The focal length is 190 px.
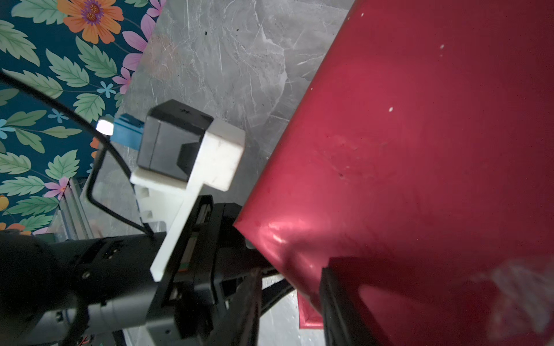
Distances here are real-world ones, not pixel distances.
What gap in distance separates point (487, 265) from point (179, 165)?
13.6cm

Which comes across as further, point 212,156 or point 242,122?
point 242,122

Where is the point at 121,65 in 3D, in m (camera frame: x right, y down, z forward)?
(-0.401, -0.225, 0.455)

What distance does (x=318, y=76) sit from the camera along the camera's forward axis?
0.113m

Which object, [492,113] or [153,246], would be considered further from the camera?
[153,246]

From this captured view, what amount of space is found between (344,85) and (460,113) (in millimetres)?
52

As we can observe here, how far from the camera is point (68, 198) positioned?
1.509 feet

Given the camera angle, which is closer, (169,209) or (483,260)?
(483,260)

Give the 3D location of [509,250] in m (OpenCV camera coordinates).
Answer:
(0.081, 0.029, 0.071)

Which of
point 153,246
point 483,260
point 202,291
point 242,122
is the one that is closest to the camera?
point 483,260

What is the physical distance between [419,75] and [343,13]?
0.526ft

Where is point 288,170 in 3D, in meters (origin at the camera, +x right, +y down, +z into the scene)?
(-0.001, 0.002, 0.110)

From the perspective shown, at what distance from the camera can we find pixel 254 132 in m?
0.233

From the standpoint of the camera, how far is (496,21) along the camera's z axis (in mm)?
81

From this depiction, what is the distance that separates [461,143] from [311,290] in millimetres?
94

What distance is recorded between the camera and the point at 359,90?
100 mm

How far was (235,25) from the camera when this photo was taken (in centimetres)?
28.3

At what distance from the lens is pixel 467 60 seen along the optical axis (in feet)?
0.273

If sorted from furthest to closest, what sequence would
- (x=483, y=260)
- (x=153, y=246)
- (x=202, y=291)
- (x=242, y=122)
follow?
(x=242, y=122) → (x=153, y=246) → (x=202, y=291) → (x=483, y=260)

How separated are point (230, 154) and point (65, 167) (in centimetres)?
62.9

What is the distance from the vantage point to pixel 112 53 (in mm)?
437

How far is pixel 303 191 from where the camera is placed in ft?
0.343

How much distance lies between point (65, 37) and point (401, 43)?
60.1 centimetres
